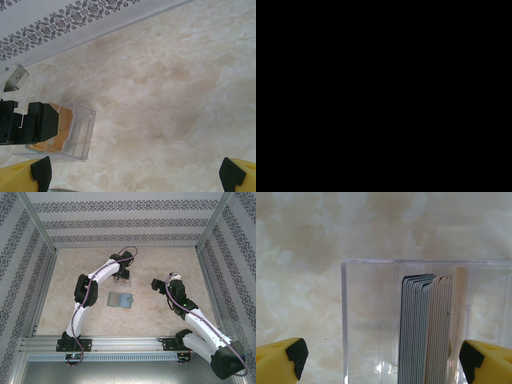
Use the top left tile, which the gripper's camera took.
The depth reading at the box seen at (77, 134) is 36.3 cm.
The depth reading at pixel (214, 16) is 38.2 cm.
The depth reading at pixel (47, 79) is 54.1 cm.
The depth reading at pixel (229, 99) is 26.8 cm.
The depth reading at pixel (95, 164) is 30.9 cm.
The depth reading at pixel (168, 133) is 28.2 cm.
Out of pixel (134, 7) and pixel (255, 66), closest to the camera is pixel (255, 66).
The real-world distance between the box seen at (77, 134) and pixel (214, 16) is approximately 38.7 cm.
